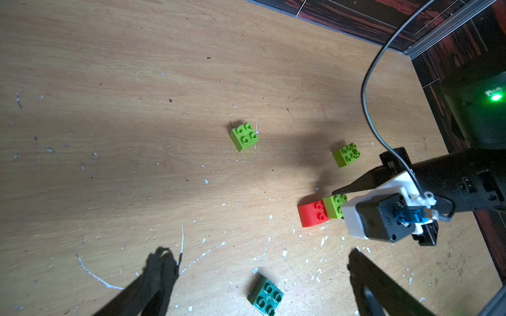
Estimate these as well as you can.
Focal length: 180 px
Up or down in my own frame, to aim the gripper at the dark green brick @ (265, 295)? down
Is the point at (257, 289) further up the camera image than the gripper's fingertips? no
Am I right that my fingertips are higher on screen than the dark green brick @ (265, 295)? yes
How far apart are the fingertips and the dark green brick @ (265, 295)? 168 mm
